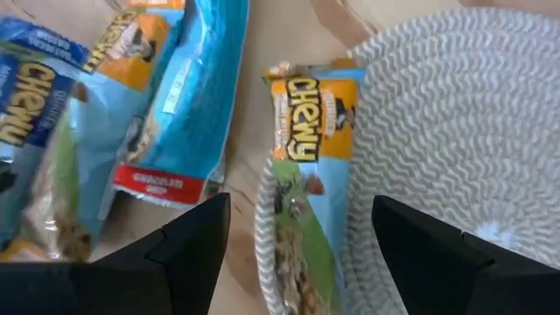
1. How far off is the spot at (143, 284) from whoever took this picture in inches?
1.9 in
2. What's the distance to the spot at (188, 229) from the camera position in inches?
2.9 in
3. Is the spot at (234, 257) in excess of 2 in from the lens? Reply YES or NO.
YES
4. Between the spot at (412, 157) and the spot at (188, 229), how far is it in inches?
3.9 in
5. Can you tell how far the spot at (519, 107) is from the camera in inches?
4.9 in
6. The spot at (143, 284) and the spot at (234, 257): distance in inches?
3.1 in
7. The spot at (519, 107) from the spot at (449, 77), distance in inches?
1.3 in
